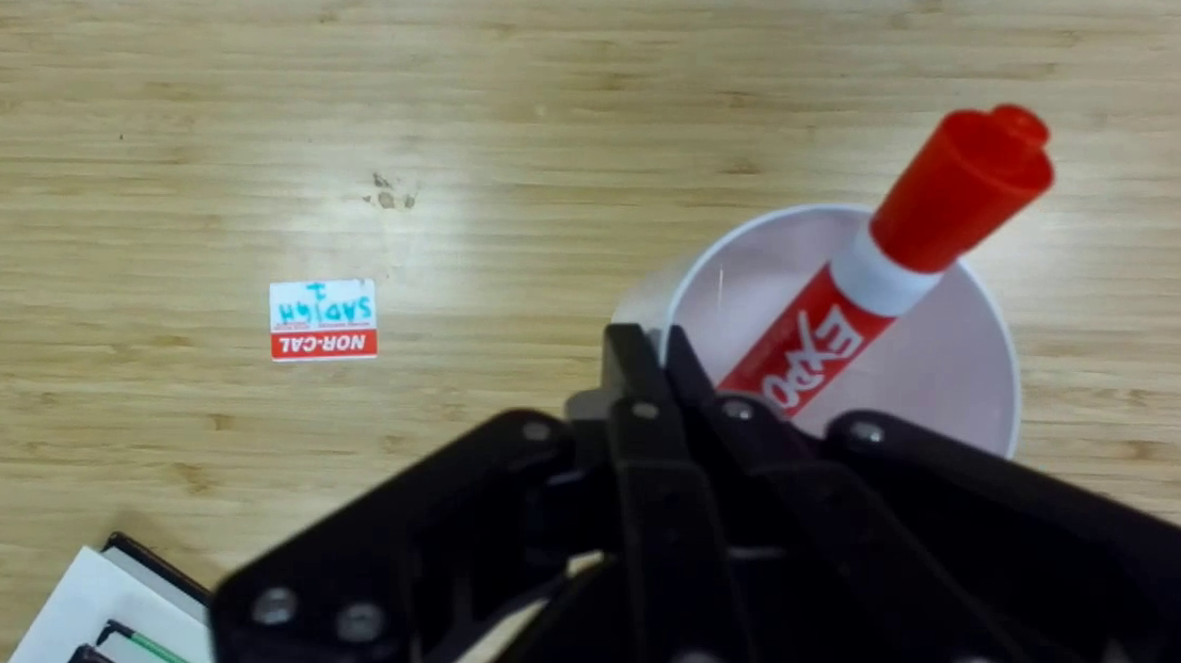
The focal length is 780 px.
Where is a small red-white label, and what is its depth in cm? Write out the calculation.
Location: (323, 319)
Edges: (270, 323), (376, 318)
Size in pixels = √((376 − 270)² + (323 − 318)²) = 106 px
Physical size ≈ 5.1 cm
Depth = focal length × physical size / size in pixels = 780 × 5.1 / 106 = 37.5 cm
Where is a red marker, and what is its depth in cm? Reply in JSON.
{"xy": [829, 322], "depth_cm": 15.4}
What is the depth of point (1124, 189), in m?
0.38
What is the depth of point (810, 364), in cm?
16.3
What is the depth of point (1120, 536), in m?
0.10
